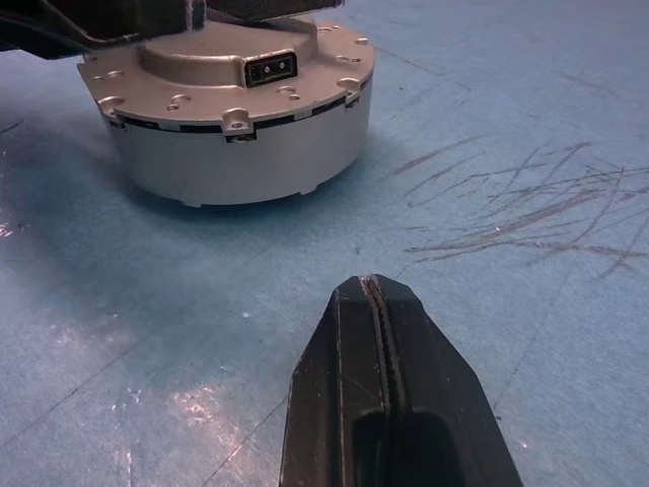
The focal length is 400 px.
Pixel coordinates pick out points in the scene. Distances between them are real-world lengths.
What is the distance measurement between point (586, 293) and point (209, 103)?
11.8cm

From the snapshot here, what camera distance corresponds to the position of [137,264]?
0.391ft

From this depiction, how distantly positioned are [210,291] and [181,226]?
0.098ft

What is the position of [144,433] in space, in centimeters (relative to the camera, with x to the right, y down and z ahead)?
(-4.0, 4.3, 8.7)

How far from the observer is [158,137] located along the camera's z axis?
0.107 m

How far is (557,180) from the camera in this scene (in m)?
0.146

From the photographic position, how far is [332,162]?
0.423 feet

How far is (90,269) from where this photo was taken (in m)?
0.118

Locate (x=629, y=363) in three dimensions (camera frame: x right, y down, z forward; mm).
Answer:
(76, 30, 96)

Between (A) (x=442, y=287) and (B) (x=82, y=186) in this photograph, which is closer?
(A) (x=442, y=287)

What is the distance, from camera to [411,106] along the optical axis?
7.27 inches

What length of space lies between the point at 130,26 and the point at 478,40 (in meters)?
0.229

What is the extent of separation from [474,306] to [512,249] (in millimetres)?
28

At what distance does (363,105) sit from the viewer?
0.406 ft

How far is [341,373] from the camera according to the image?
6.3 cm

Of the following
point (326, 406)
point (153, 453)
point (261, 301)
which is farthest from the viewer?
point (261, 301)

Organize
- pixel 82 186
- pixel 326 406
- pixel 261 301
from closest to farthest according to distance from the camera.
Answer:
pixel 326 406 < pixel 261 301 < pixel 82 186

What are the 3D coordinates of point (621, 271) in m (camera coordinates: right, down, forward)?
(0.089, 0.008, 0.116)

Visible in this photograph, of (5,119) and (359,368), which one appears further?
(5,119)

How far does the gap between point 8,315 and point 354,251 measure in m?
0.100

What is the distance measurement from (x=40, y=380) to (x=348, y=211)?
0.099m

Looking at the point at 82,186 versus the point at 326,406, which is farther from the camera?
the point at 82,186

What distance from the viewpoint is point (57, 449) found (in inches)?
3.33
